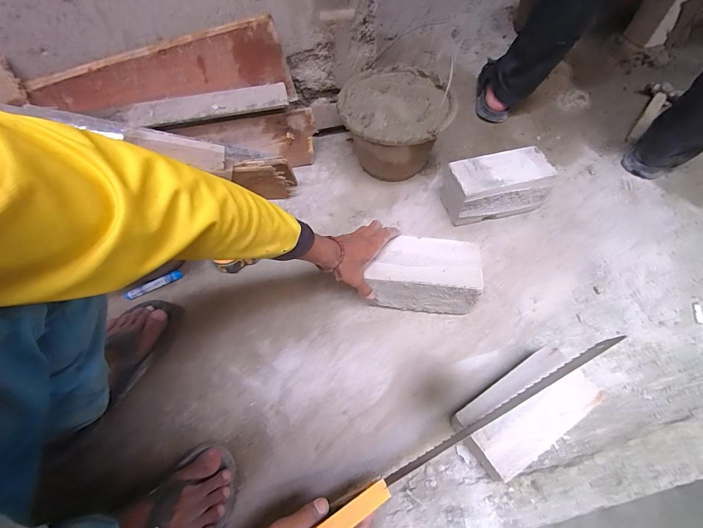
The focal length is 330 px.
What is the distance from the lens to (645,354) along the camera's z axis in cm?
56.7

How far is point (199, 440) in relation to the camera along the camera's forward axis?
1.685 feet

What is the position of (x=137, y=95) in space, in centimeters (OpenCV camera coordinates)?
(-46.7, -36.8, 71.7)

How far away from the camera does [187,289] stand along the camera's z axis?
650 mm

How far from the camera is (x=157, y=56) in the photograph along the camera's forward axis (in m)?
0.662

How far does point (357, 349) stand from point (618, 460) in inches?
16.03

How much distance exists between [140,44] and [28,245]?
2.161ft

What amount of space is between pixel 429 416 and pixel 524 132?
2.490 feet

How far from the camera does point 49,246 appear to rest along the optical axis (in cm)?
21.3

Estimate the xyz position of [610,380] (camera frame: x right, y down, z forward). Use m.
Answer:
(0.429, 0.193, 0.543)

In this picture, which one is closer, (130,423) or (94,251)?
(94,251)

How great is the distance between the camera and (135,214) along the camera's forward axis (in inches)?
9.76

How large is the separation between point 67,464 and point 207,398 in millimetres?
211

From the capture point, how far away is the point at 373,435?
50.7 centimetres

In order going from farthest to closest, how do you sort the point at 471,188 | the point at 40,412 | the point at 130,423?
1. the point at 471,188
2. the point at 130,423
3. the point at 40,412

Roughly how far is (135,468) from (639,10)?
166.2 cm

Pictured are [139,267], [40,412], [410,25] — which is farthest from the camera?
[410,25]

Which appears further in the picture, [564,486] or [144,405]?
[144,405]

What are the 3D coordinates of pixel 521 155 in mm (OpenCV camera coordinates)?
(355, -225, 684)

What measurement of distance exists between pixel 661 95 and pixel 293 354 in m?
1.174

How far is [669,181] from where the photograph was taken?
768mm

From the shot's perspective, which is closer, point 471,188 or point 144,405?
point 144,405

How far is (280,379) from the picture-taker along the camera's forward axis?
55.6 centimetres
